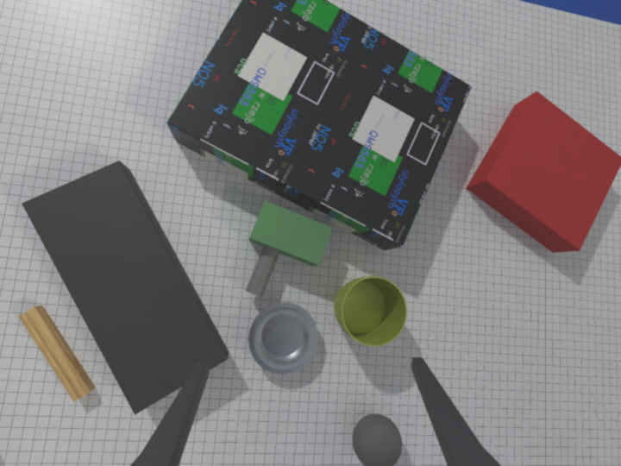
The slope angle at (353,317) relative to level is 0°.
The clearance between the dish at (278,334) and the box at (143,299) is 0.7 inches.
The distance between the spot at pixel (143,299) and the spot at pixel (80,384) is 3.4 inches.
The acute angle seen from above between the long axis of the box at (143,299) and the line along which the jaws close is 62°.
